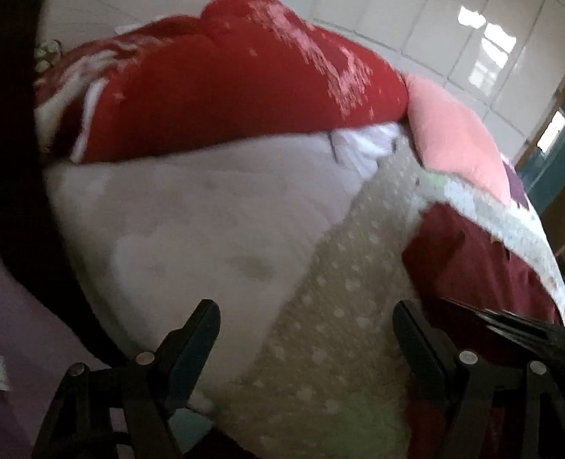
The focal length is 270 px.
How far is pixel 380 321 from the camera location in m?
0.25

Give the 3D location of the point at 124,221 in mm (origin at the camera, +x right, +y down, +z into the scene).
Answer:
(-159, -8, 235)

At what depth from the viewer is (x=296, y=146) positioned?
42.4 cm

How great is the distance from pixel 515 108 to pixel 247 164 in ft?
7.52

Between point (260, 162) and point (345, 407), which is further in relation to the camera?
point (260, 162)

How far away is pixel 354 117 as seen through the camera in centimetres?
52.2

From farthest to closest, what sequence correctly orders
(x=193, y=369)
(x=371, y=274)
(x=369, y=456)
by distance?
(x=371, y=274)
(x=369, y=456)
(x=193, y=369)

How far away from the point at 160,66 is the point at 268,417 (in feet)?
1.23

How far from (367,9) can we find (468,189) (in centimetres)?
190.9

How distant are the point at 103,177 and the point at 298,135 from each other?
320 millimetres

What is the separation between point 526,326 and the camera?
0.506 ft

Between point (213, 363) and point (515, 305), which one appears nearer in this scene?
point (213, 363)

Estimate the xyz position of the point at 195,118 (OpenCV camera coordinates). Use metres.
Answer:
(-0.113, -0.139, 0.307)

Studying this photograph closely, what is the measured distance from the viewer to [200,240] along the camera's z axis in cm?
25.3

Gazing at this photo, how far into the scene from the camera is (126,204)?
9.73 inches

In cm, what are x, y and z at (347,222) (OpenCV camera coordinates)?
(8.6, -1.0, 34.3)

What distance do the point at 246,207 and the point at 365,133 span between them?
43.4 cm

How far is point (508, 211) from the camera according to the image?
0.61 meters

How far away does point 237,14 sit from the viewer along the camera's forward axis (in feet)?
1.36

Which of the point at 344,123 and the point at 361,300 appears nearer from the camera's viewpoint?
the point at 361,300

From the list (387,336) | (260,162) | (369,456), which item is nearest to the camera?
(369,456)

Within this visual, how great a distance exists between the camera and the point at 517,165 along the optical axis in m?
1.96

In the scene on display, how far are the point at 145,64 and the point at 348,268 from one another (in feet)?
1.14
